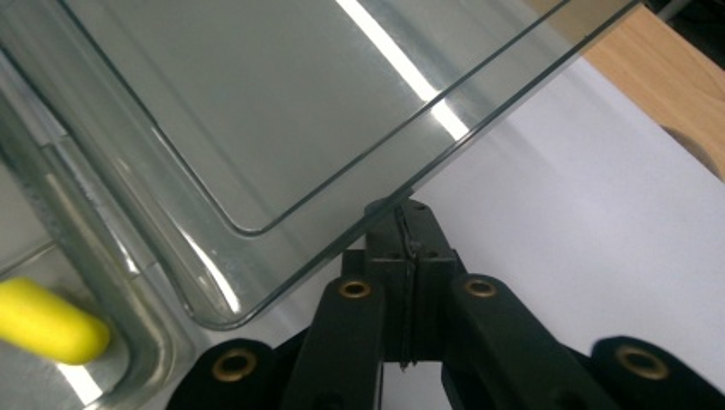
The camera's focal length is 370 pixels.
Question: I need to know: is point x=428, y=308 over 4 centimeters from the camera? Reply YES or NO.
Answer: YES

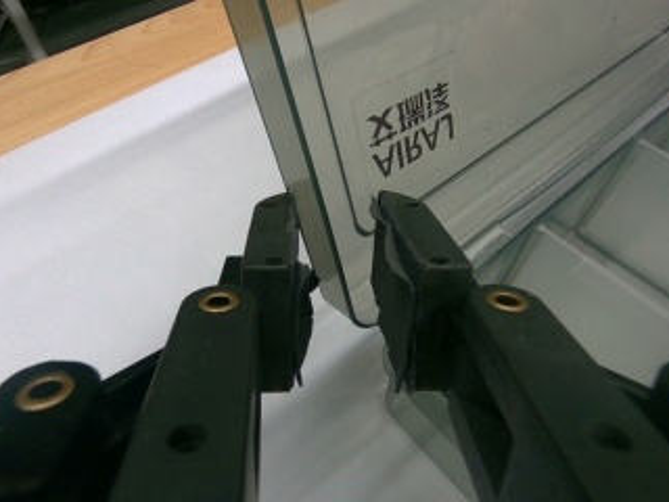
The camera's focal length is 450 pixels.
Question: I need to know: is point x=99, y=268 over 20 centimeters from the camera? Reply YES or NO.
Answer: NO

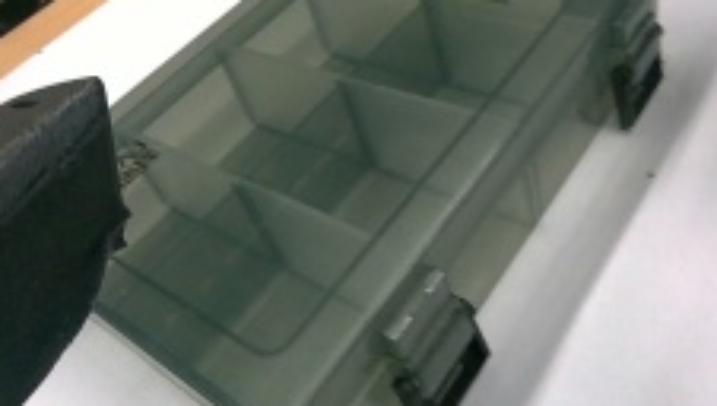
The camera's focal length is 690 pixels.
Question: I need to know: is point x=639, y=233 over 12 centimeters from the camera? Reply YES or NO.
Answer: YES

